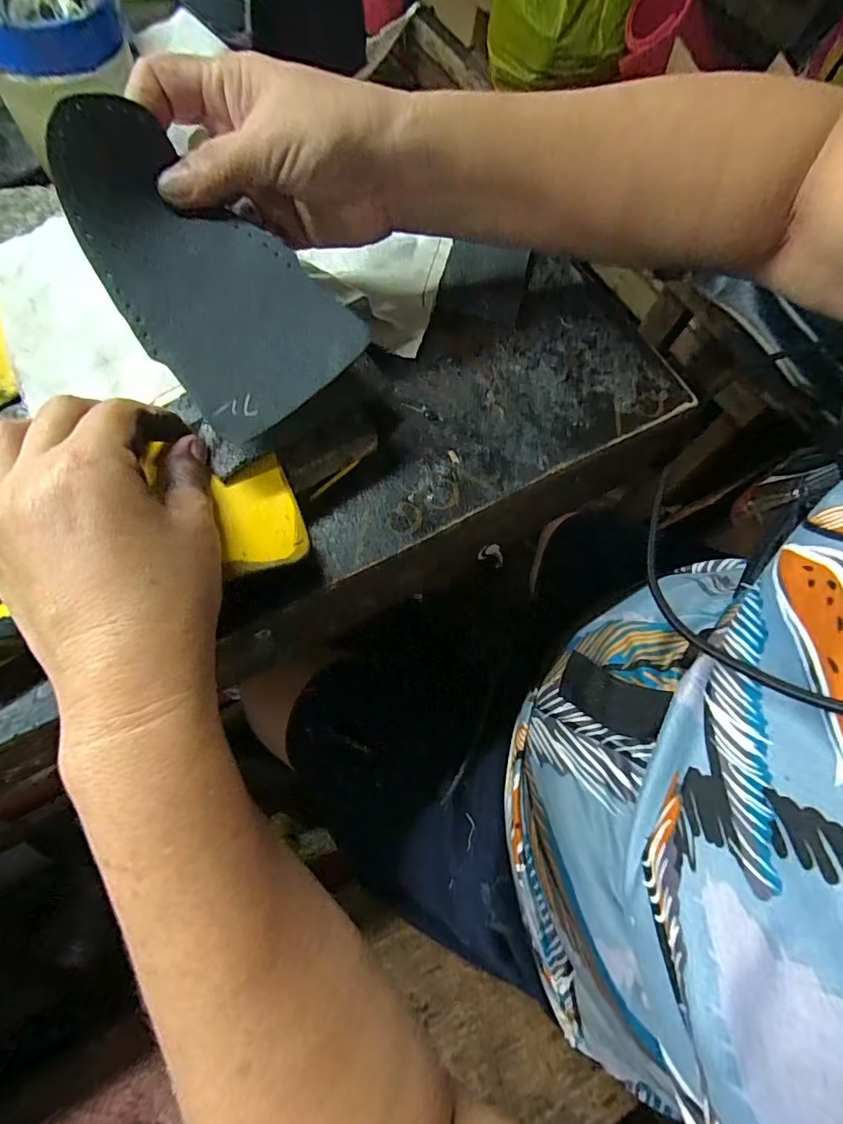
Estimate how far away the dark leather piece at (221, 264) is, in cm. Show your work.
Edge pixels: (53, 110), (330, 386)
True span ≈ 17.2 cm
Apparent span = sqrt((330 - 53)^2 + (386 - 110)^2) = 391 px
Focal length ≈ 500 px
Distance from the camera = focal length * true span / apparent span = 500 * 17.2 / 391 = 22.0 cm
